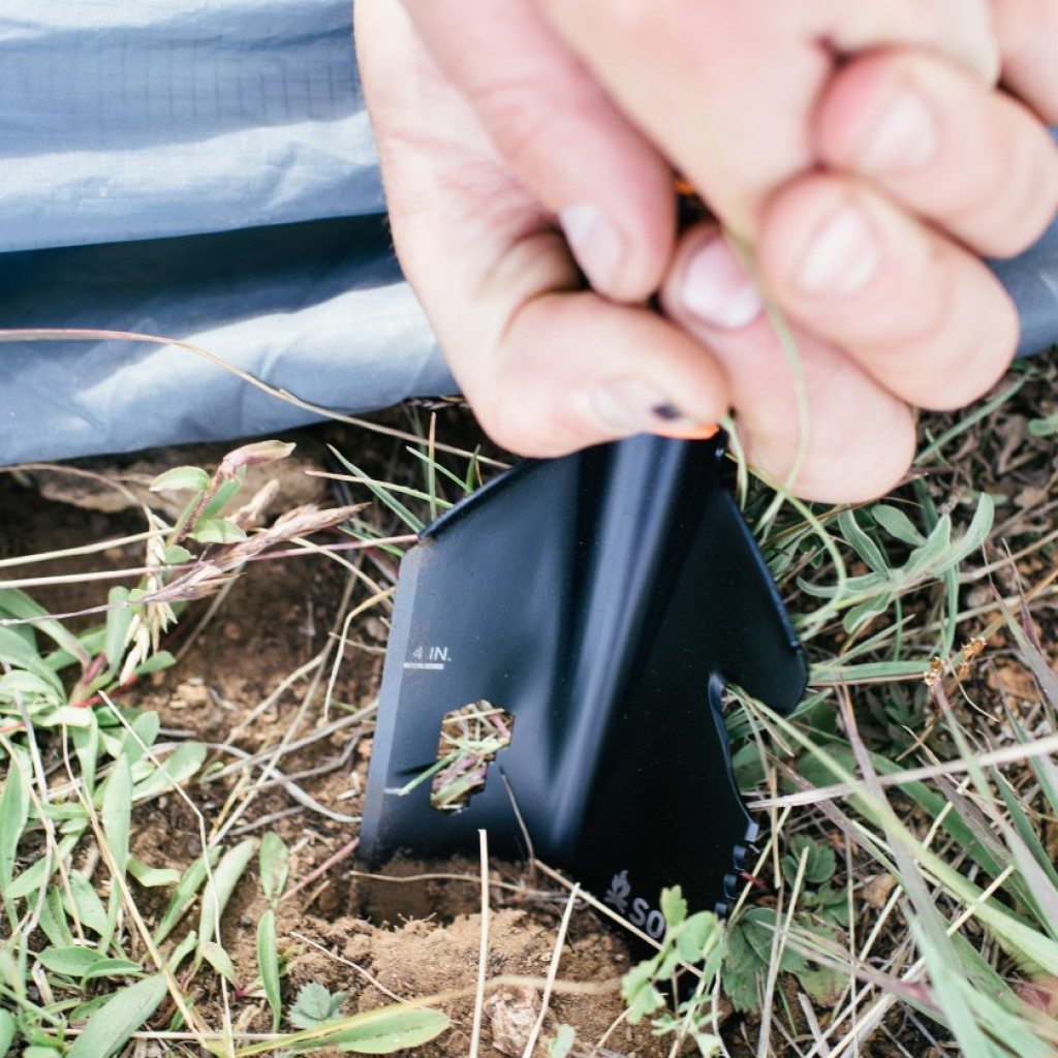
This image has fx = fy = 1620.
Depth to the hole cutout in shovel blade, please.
Approx. 0.31 meters
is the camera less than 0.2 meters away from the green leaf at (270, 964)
No
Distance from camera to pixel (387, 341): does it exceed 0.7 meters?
No
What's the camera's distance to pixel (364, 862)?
Approx. 0.31 meters
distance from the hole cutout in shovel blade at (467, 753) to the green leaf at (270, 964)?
Approx. 0.05 meters
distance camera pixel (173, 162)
Approx. 0.30 meters
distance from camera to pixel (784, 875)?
Approx. 0.30 meters
